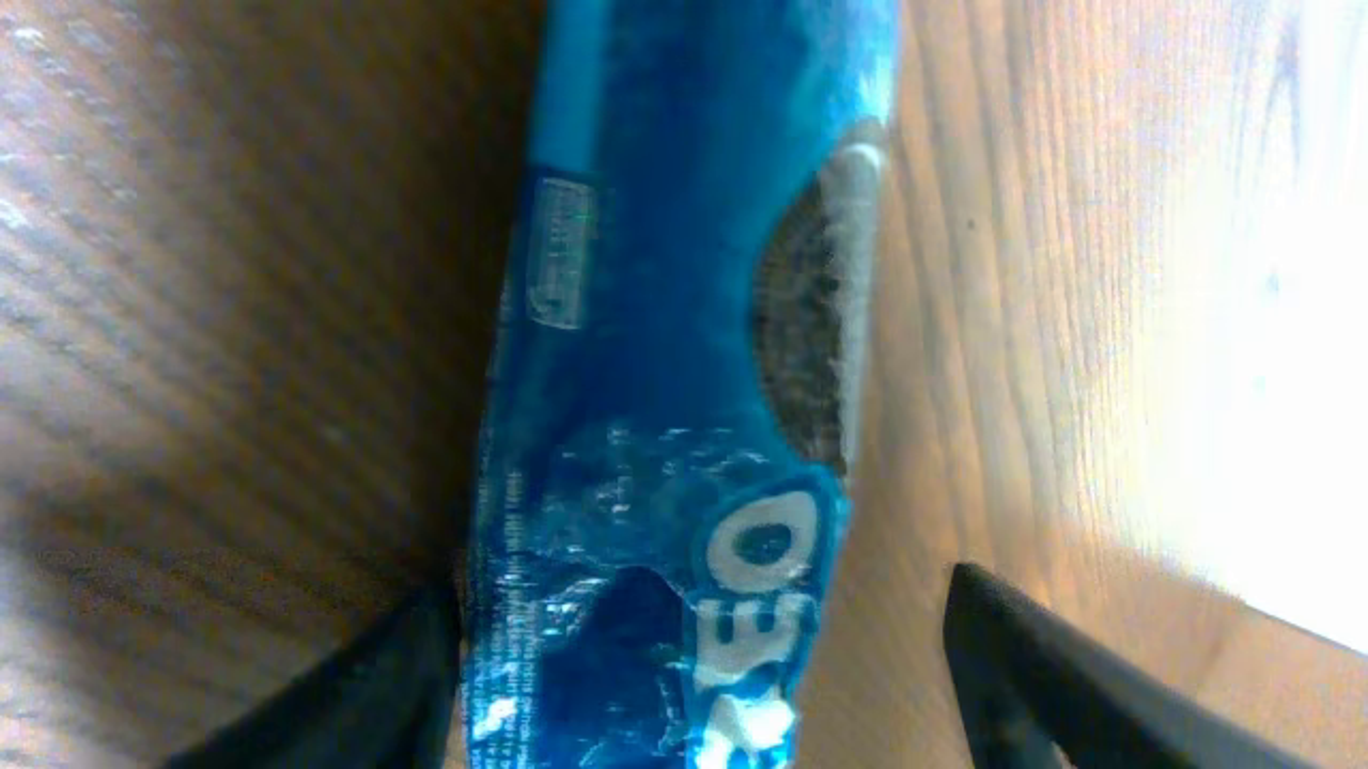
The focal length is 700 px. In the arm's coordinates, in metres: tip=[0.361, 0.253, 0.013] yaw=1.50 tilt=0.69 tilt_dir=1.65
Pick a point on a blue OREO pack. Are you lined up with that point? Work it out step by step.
Blue OREO pack: at (672, 417)
Going straight down, the gripper lands at: (676, 636)
Gap right in the picture ≈ -0.004 m
Gap up in the picture ≈ 0.035 m
Picture right, in the arm's axes = (cos(yaw), sin(yaw)) = (cos(1.50), sin(1.50)) = (0.071, 0.997)
Picture up, in the arm's axes = (-sin(yaw), cos(yaw)) = (-0.997, 0.071)
Move = gap right × picture right + gap up × picture up = -0.004 × (0.071, 0.997) + 0.035 × (-0.997, 0.071) = (-0.035, -0.002) m
Goal = tip + move = (0.361, 0.253) + (-0.035, -0.002) = (0.326, 0.251) m
Length of the move = √((-0.035)² + (-0.002)²) = 0.035 m
Lined up (within 0.02 m)? 0.035 ≥ 0.02, so no
